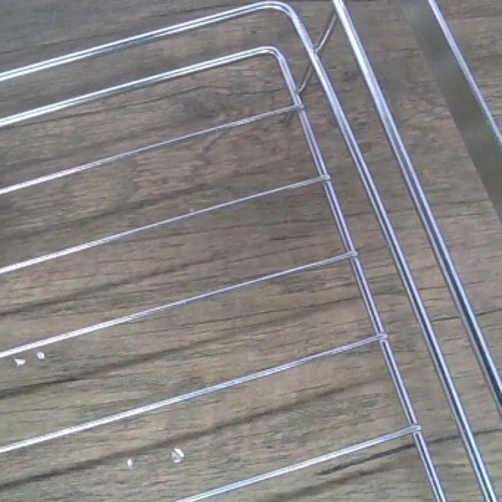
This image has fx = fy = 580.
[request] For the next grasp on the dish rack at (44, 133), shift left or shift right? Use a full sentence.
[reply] With the gripper as reference, the dish rack at (44, 133) sits to the left.
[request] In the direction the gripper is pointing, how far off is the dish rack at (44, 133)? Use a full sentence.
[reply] Along the gripper's pointing direction, the dish rack at (44, 133) lies ahead of the fingertips by 0.167 metres.
